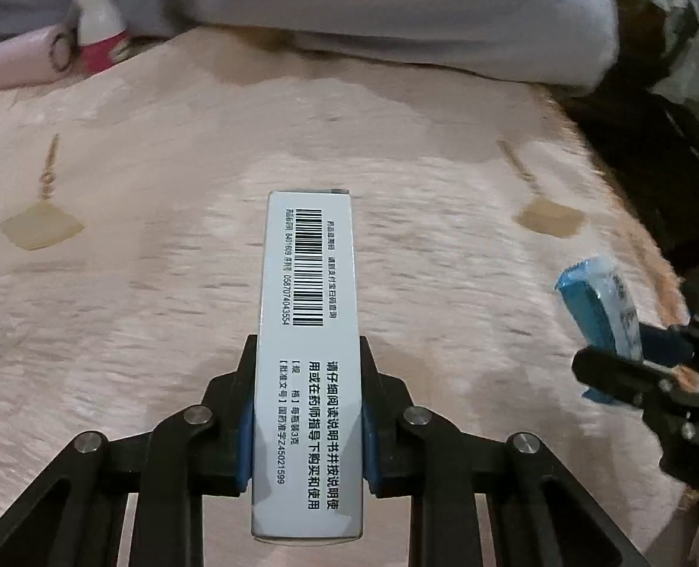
If I'm looking through this camera, how far away is the spot at pixel (329, 342)?
A) 77.2 centimeters
B) 38.3 centimeters
C) 9.4 centimeters
D) 19.0 centimeters
Answer: C
distance from camera to the spot at pixel (448, 302)?
A) 45.8 centimeters
B) 98.6 centimeters
C) 21.3 centimeters
D) 212.3 centimeters
Answer: C
40 centimeters — is the spot at pixel (444, 247) closer than that to the camera?
A) Yes
B) No
Answer: A
